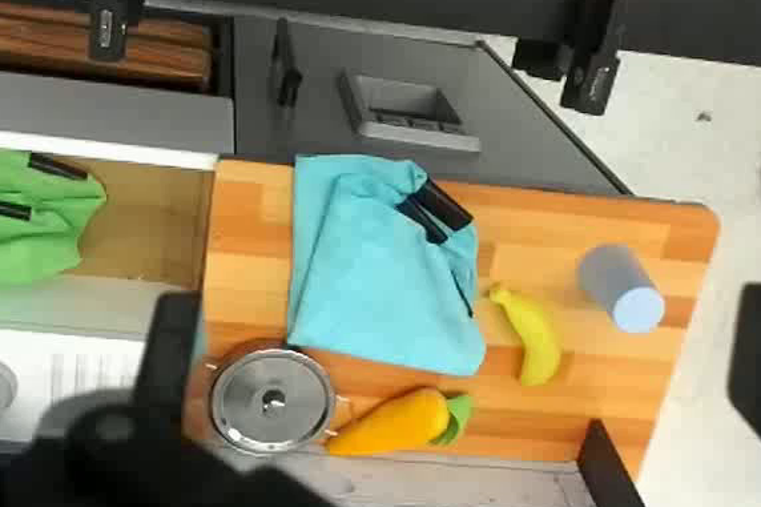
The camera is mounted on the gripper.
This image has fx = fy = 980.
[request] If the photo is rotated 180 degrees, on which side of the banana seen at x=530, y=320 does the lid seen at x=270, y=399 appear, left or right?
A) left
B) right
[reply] B
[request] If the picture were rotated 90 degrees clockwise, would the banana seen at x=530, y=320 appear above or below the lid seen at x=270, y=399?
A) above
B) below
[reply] B
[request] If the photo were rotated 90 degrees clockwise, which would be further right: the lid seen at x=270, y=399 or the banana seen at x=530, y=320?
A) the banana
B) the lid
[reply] A
